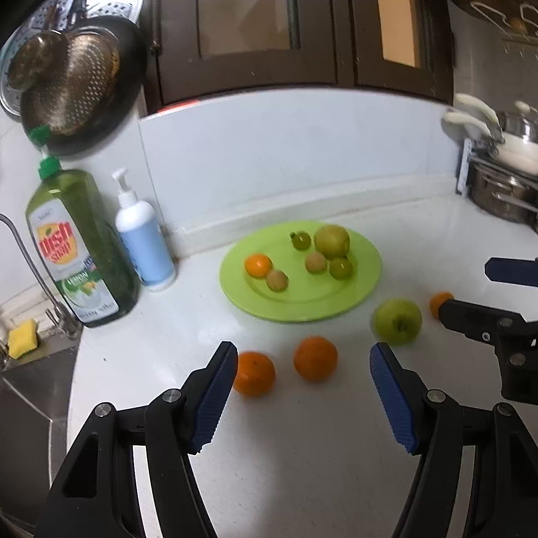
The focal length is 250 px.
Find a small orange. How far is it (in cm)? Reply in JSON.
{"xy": [255, 376], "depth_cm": 20.0}
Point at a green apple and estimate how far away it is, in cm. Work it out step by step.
Pixel: (397, 318)
Opposite edges: (397, 298), (397, 344)
Apparent size = 344 - 298 = 46 px
Actual size: about 4.5 cm
Distance from the camera = focal length * actual size / apparent size = 250 * 4.5 / 46 = 24.5 cm
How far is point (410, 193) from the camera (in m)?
0.54
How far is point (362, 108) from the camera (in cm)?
38.9
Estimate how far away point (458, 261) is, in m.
0.36
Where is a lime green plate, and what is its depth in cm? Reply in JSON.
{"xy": [312, 297], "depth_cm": 30.8}
